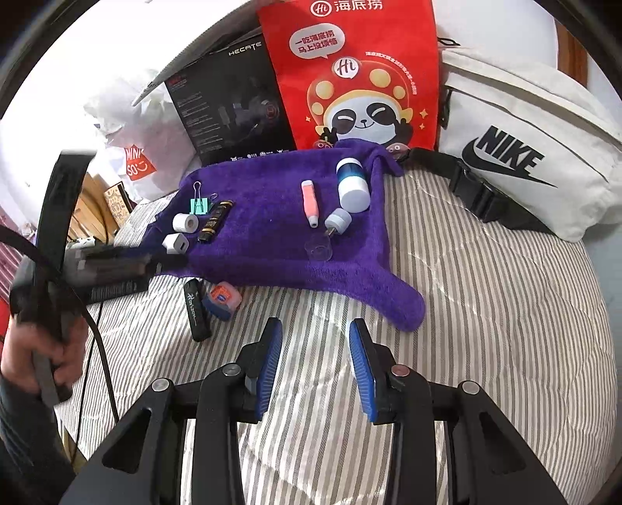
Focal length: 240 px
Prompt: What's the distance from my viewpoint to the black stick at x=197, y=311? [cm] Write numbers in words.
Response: Twenty-three centimetres.

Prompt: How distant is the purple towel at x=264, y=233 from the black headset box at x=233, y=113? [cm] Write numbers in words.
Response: Twenty-three centimetres.

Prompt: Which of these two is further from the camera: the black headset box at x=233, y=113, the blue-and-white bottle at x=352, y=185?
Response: The black headset box.

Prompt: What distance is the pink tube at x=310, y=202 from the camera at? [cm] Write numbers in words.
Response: Twenty-eight centimetres.

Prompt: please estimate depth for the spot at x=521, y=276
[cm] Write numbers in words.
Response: Nineteen centimetres.

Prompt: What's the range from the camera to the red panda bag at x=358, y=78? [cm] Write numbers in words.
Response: Twenty-four centimetres.

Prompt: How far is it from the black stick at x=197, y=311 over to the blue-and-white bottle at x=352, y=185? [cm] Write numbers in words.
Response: Twenty-two centimetres.

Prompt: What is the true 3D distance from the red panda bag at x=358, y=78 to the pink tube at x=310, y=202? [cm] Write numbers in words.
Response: Nineteen centimetres.

